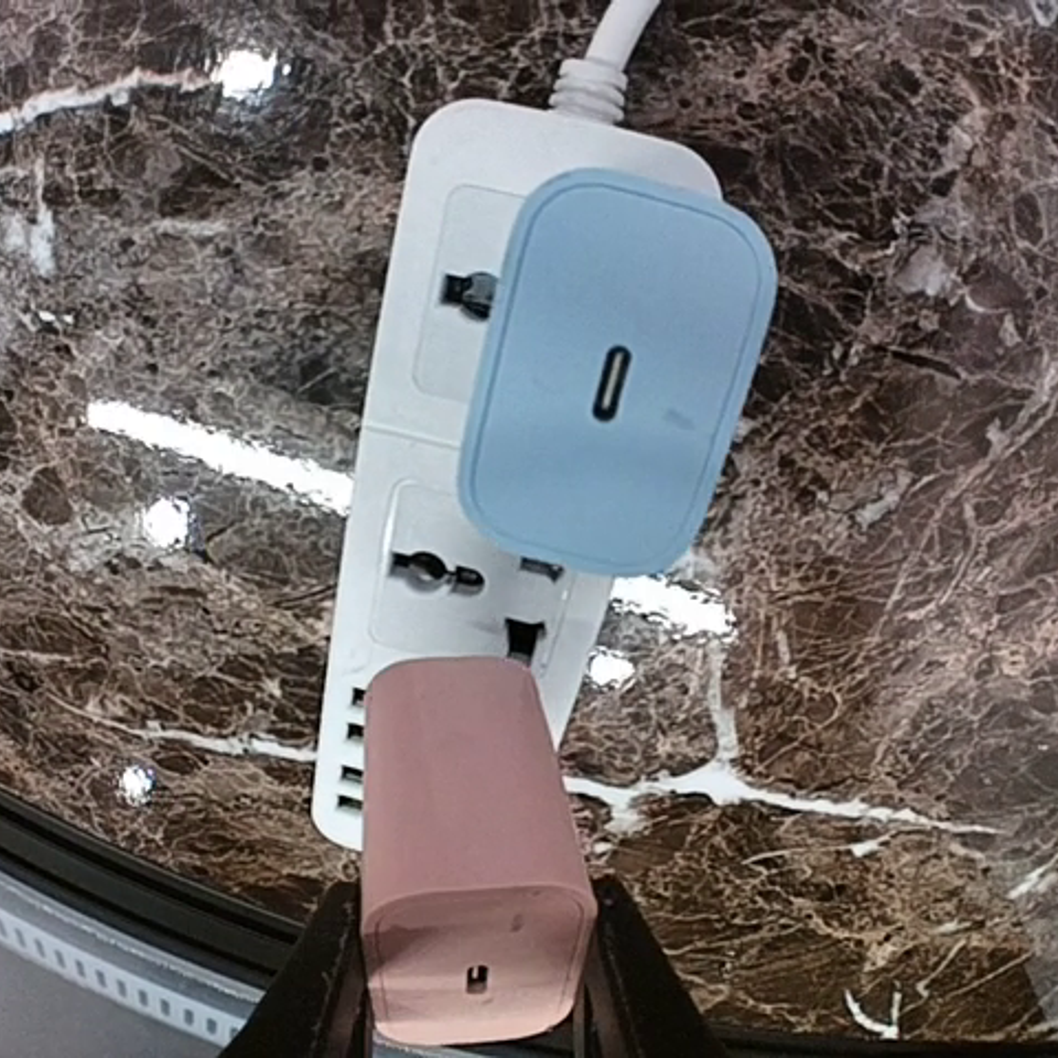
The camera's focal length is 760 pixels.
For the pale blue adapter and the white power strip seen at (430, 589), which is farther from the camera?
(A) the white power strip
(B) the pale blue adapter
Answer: (A)
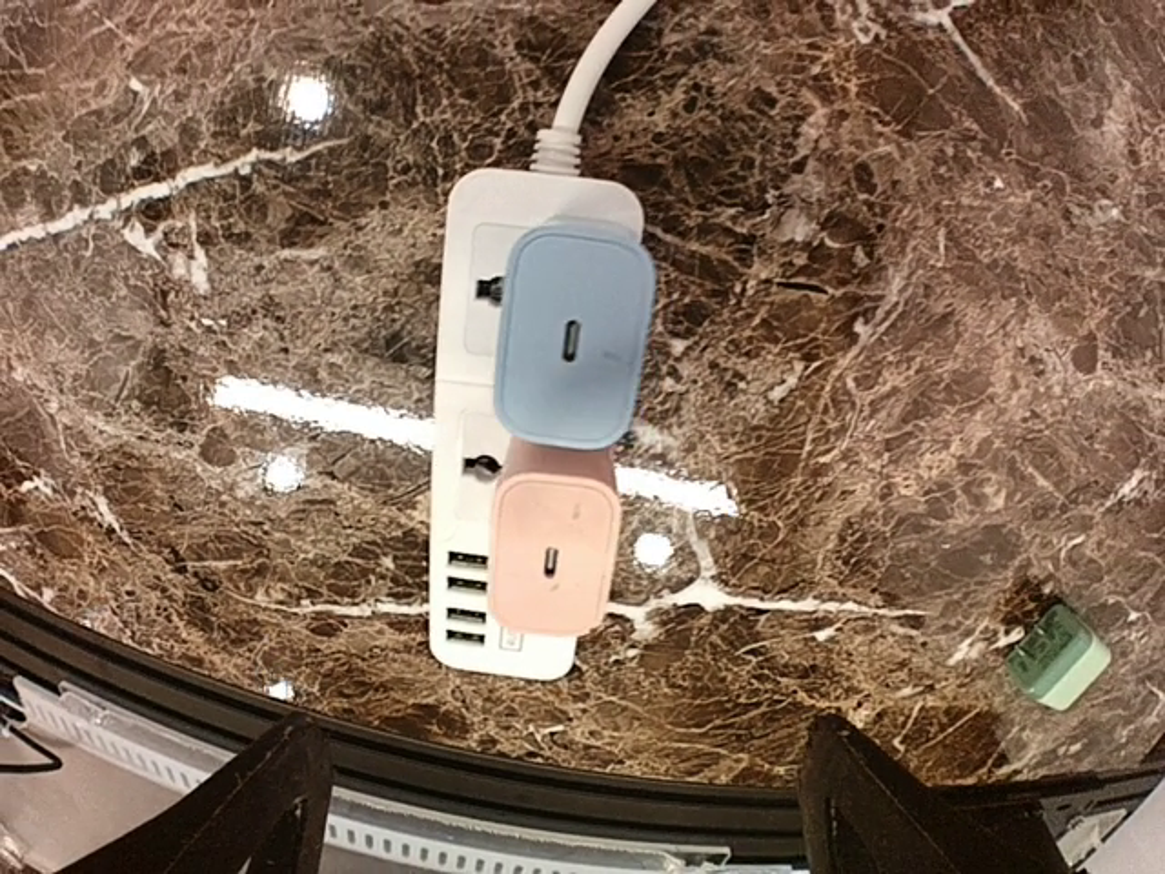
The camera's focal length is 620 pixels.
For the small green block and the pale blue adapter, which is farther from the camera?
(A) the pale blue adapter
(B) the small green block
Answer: (B)
